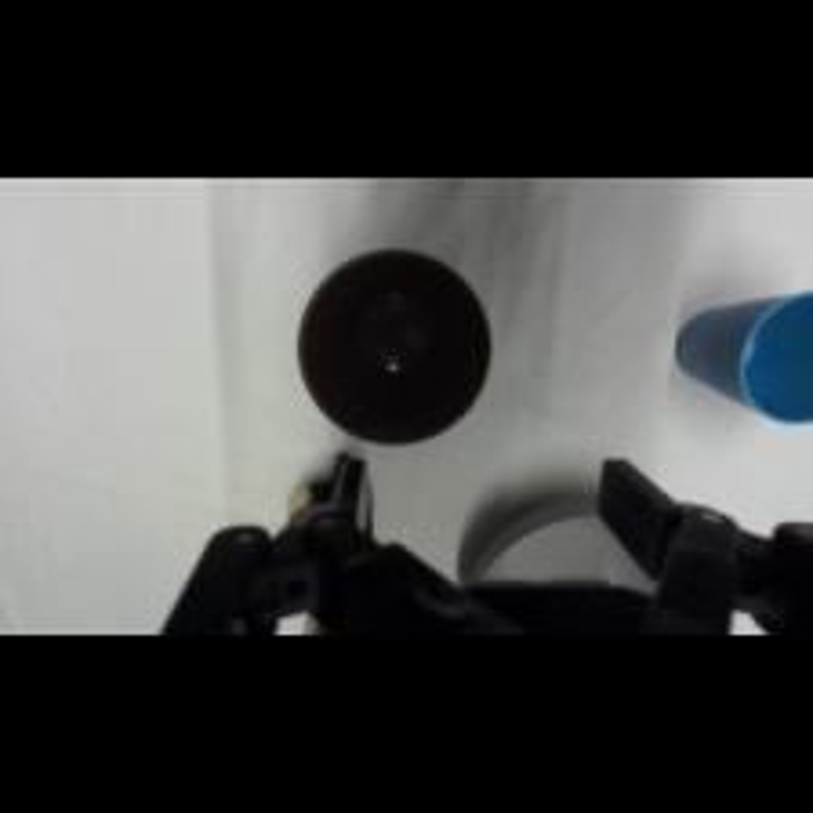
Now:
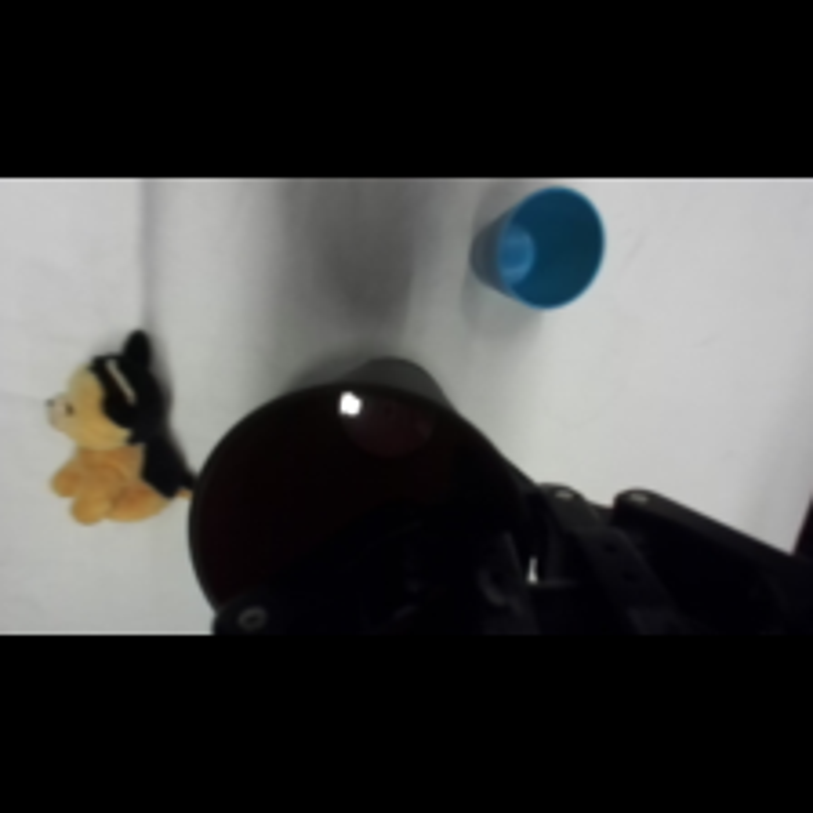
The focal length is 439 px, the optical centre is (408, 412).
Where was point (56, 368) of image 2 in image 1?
[277, 489]
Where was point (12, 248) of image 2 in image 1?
[246, 390]
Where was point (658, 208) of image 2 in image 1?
out of view
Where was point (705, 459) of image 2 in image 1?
out of view
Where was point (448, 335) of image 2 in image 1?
[652, 435]
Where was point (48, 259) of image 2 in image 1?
[274, 396]
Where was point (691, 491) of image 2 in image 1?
out of view
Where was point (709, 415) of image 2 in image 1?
out of view
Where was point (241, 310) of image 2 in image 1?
hidden
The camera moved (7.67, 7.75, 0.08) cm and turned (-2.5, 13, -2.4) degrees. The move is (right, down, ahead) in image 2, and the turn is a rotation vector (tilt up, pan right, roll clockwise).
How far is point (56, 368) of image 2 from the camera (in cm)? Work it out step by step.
In image 1: (277, 489)
Lens distortion: small
Corrected for the turn = (277, 489) rotated by (2.5, -13, 2.4) degrees = (157, 468)
Disparity in x = 157 - 56 = 101 px
Pixels from centre = 157 - 408 = -251 px
Depth = (focal length * move right - pixels from centre * move ahead) / disparity = (439 * 7.67 - (-251) * 0.08) / 101 = (3367.13 - (-20.08)) / 101 = 3387.21 / 101 = 33.5 cm
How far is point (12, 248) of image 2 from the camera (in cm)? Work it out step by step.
In image 1: (246, 390)
Lens distortion: small
Corrected for the turn = (246, 390) rotated by (2.5, -13, 2.4) degrees = (121, 357)
Disparity in x = 121 - 12 = 109 px
Pixels from centre = 121 - 408 = -287 px
Depth = (focal length * move right - pixels from centre * move ahead) / disparity = (439 * 7.67 - (-287) * 0.08) / 109 = (3367.13 - (-22.96)) / 109 = 3390.09 / 109 = 31.1 cm
